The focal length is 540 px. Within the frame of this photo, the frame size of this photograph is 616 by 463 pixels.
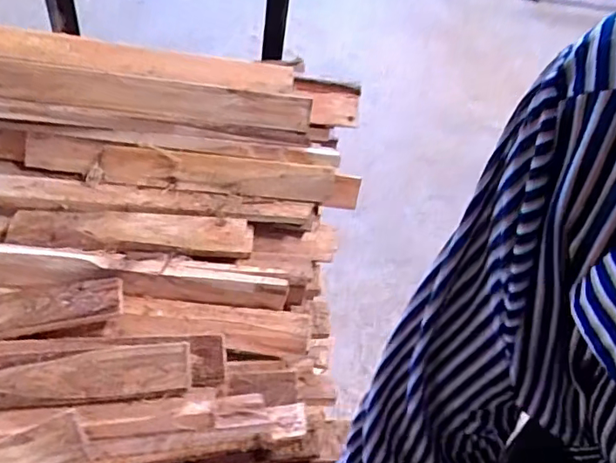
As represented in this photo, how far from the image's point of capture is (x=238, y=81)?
2.735 ft

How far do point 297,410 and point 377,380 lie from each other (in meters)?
0.293

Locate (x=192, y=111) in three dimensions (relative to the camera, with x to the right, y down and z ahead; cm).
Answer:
(-17.6, -18.4, 80.8)

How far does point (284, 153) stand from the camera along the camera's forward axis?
0.816m

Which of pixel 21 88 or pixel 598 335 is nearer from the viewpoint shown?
pixel 598 335

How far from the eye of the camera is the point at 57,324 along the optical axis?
2.022 ft

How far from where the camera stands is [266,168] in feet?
2.634

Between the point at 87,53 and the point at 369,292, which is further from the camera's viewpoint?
the point at 369,292

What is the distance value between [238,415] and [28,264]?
321mm

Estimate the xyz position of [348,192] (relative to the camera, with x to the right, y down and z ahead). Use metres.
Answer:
(0.061, -0.061, 0.829)

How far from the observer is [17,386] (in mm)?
558

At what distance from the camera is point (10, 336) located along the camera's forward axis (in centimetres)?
60.2

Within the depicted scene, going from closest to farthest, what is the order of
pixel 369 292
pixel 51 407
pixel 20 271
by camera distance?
1. pixel 51 407
2. pixel 20 271
3. pixel 369 292

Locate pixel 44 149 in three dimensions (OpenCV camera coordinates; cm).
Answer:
(-39.2, -12.2, 77.7)

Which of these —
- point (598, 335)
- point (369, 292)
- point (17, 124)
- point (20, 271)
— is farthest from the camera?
point (369, 292)

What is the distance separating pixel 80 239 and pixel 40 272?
0.068 meters

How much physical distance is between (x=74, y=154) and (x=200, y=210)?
21.6 centimetres

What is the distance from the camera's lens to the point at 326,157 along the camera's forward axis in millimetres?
828

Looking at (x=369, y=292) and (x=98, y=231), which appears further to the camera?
(x=369, y=292)

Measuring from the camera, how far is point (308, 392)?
748mm

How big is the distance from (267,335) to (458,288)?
0.397 m

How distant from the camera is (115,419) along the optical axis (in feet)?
1.822

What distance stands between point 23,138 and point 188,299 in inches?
14.20
